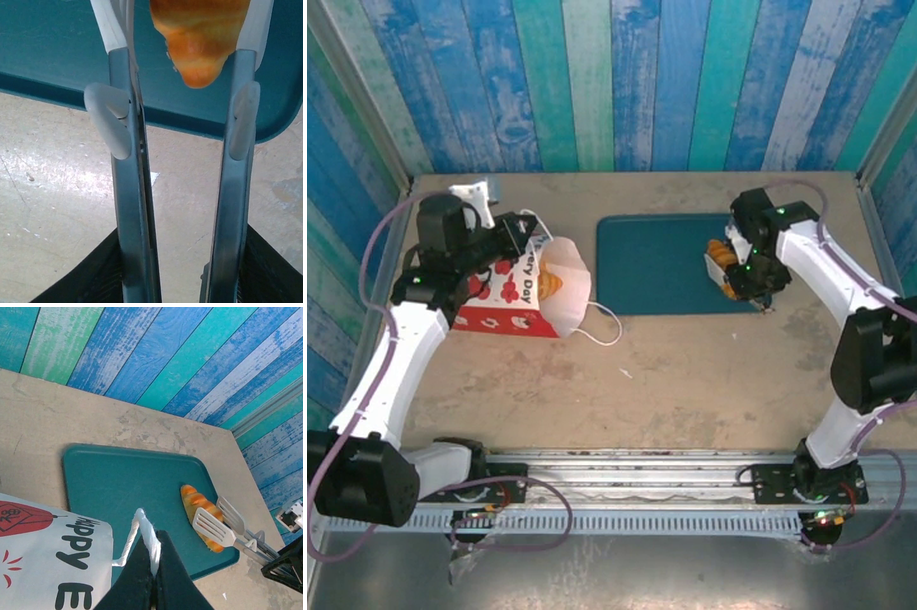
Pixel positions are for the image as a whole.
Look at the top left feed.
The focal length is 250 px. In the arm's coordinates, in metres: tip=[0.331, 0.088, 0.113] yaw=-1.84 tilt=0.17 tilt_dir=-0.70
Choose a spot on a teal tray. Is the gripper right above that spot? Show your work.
Teal tray: pixel (53, 51)
Where the gripper would land: (173, 148)
Gap right in the image ≈ -0.078 m
Gap up in the image ≈ 0.073 m
Image right, in the arm's axes = (cos(yaw), sin(yaw)) = (cos(-1.84), sin(-1.84)) = (-0.266, -0.964)
Image up, in the arm's axes = (-sin(yaw), cos(yaw)) = (0.964, -0.266)
Move = gap right * image right + gap up * image up = -0.078 * (-0.266, -0.964) + 0.073 * (0.964, -0.266) = (0.091, 0.056) m
Target = tip + move = (0.331, 0.088) + (0.091, 0.056) = (0.422, 0.144) m
Length of the move = sqrt(0.091^2 + 0.056^2) = 0.107 m
Lined up (within 0.02 m)? 0.107 >= 0.02, so no
